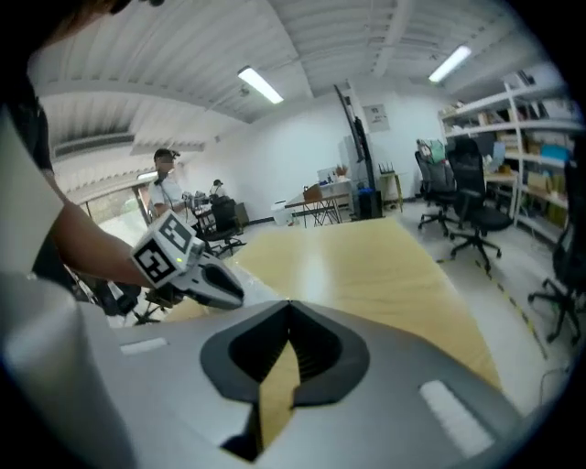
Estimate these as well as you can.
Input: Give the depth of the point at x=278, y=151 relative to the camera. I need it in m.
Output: roughly 3.059 m
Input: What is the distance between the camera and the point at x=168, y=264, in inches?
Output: roughly 5.8 in
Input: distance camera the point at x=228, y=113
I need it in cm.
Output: roughly 225.1 cm
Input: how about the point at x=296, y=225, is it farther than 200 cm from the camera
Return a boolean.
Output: true
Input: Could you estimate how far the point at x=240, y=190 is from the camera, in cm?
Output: roughly 376.9 cm
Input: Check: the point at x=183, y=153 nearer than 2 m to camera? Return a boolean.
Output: false
